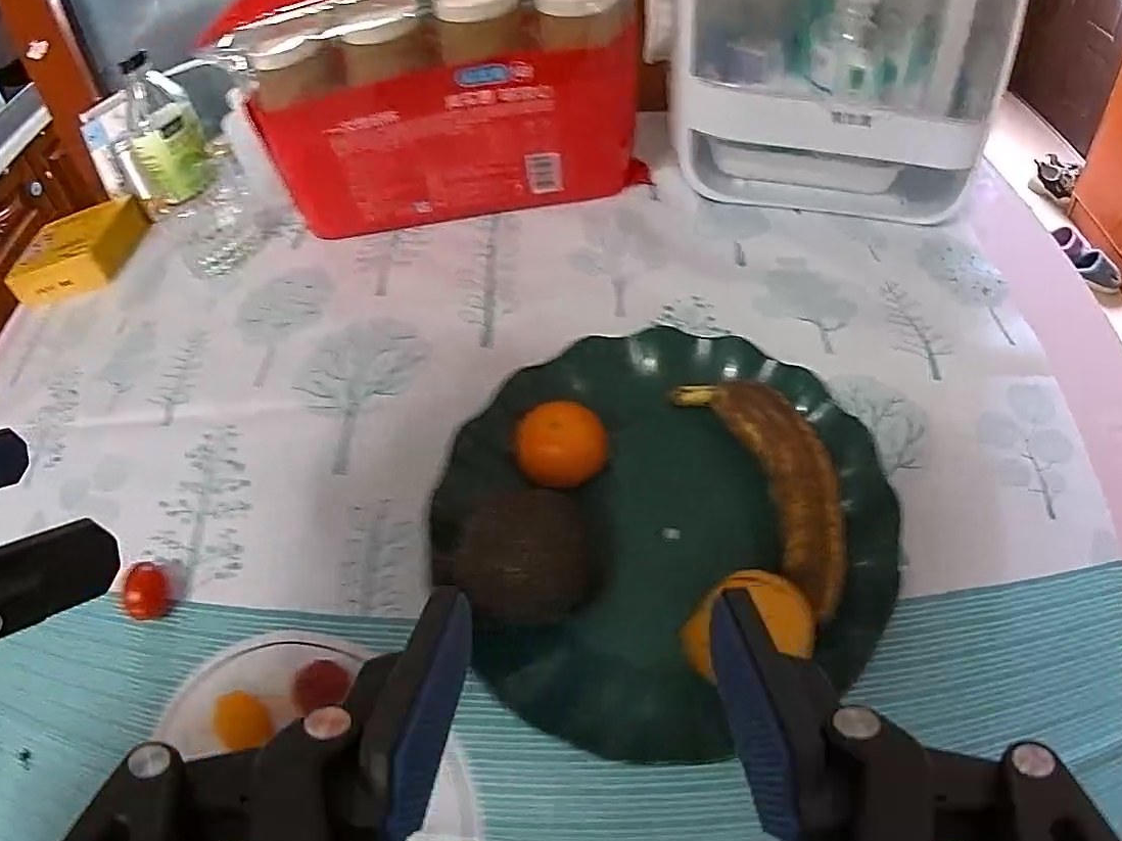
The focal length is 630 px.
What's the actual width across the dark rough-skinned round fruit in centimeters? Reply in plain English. roughly 6.4 cm
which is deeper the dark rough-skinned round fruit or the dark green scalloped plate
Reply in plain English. The dark green scalloped plate lies farther out.
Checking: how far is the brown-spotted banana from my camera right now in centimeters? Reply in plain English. Roughly 29.9 cm.
